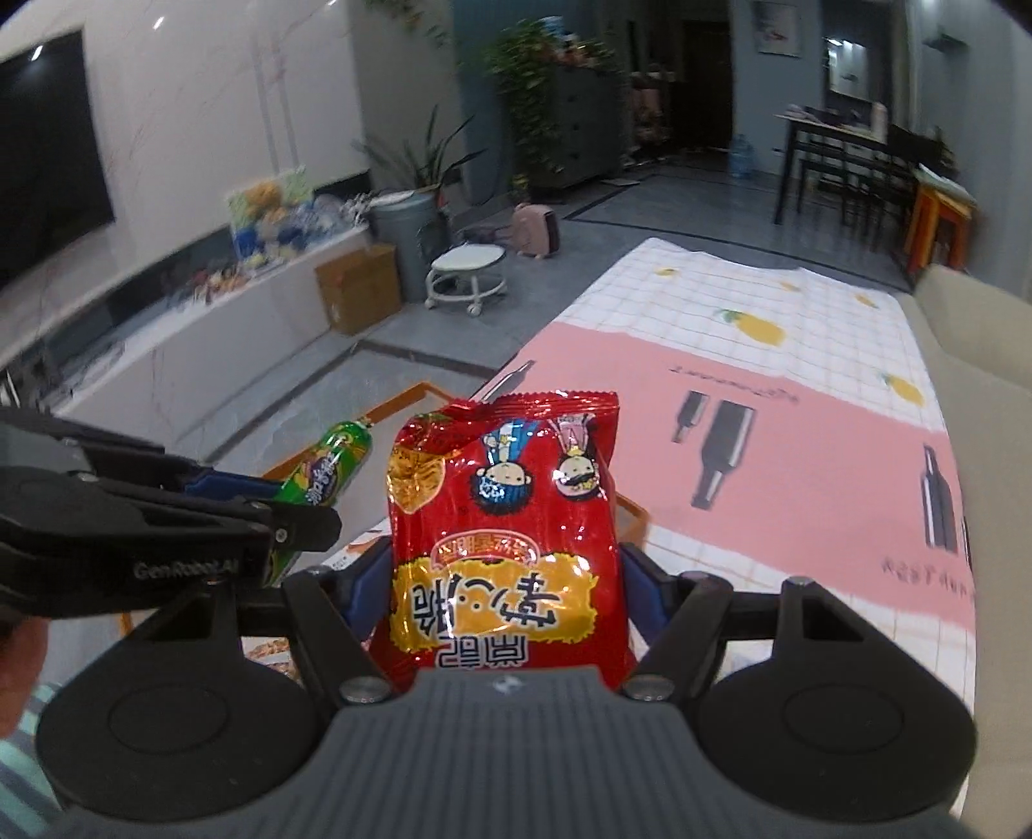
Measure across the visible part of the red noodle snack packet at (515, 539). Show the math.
True size ≈ 6.0 cm
Edge pixels: (391, 540), (617, 539)
Apparent size = √((617 − 391)² + (540 − 539)²) = 226 px
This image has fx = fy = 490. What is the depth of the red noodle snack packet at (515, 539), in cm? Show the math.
Distance from the camera = focal length × true size ÷ apparent size = 490 × 6.0 ÷ 226 = 13.0 cm
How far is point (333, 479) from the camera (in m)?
0.193
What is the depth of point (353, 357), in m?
1.463
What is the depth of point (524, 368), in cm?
59.0
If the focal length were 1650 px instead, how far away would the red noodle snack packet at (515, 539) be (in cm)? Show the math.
Distance from the camera = focal length × true size ÷ apparent size = 1650 × 6.0 ÷ 226 = 43.8 cm
